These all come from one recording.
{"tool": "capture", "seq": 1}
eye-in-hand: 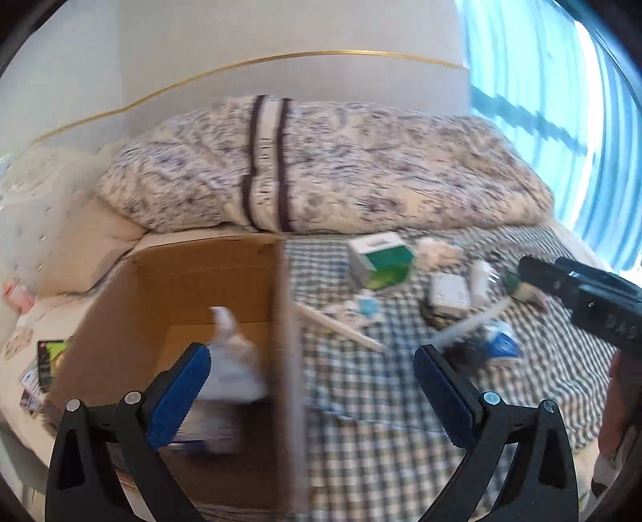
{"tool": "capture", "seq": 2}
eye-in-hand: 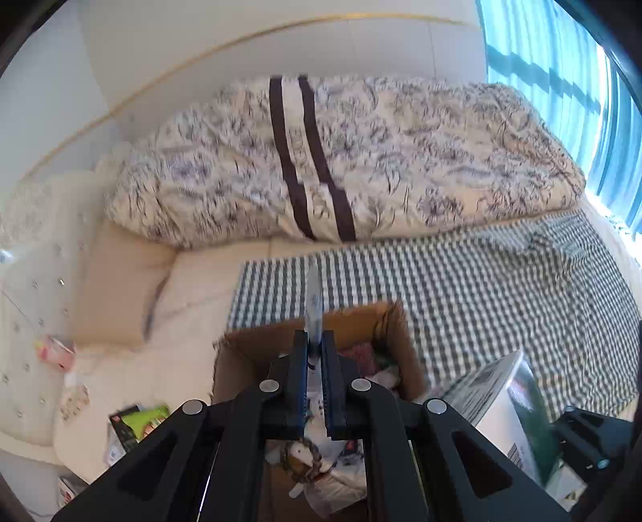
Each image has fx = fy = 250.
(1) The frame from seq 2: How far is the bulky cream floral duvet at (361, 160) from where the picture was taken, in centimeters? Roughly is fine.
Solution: 59 centimetres
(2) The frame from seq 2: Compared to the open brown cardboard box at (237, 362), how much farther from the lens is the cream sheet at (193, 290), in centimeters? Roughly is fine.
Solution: 28 centimetres
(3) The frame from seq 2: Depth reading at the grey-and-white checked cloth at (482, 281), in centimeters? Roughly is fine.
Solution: 41 centimetres
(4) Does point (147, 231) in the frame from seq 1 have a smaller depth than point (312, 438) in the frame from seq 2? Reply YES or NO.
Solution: NO
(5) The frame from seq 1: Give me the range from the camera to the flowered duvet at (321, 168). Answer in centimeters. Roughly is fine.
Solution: 67 centimetres
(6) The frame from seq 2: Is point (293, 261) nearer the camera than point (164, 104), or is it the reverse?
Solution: point (293, 261)
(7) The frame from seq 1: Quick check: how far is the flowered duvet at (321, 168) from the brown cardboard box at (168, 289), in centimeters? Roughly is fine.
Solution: 54 centimetres
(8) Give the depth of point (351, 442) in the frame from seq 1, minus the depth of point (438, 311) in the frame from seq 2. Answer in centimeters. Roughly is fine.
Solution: -18 centimetres
